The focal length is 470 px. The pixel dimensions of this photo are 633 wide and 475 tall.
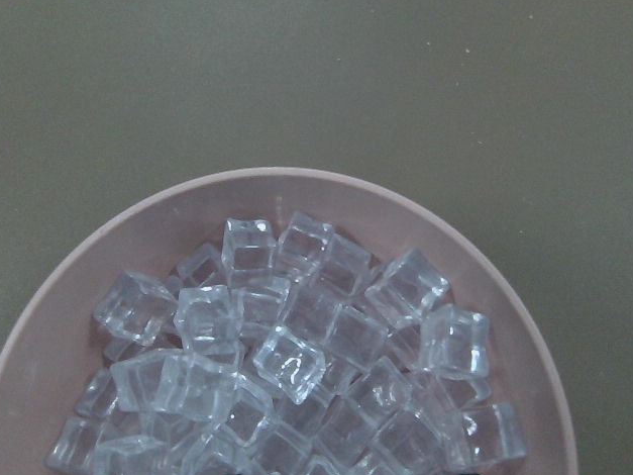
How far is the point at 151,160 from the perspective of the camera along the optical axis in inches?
11.32

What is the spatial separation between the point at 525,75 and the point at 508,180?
72 mm

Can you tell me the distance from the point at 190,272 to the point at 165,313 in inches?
0.84

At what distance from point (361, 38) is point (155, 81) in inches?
5.33

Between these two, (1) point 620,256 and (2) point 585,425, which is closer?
(2) point 585,425

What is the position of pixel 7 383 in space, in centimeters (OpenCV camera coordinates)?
(-10.9, 5.2, 16.5)

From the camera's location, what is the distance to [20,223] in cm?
27.9

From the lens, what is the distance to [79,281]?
0.18m

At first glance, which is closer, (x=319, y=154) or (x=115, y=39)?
(x=319, y=154)

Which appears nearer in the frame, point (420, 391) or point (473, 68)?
point (420, 391)

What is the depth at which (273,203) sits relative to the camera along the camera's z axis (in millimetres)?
198

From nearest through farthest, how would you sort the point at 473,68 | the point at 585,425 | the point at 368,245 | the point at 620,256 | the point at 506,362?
the point at 506,362 < the point at 368,245 < the point at 585,425 < the point at 620,256 < the point at 473,68

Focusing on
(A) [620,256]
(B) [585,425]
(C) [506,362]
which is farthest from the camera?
(A) [620,256]

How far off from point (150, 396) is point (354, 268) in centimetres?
9.8

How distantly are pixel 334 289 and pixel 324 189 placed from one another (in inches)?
1.84

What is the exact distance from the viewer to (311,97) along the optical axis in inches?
11.65

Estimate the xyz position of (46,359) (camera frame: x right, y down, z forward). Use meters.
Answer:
(-0.104, 0.047, 0.180)

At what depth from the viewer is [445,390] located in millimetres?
186

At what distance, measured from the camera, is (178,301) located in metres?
0.20

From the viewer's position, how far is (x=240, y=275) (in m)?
0.20

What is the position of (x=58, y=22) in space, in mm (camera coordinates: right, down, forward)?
(-173, -144, 313)

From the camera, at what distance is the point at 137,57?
306 millimetres

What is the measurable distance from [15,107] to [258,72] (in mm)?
156
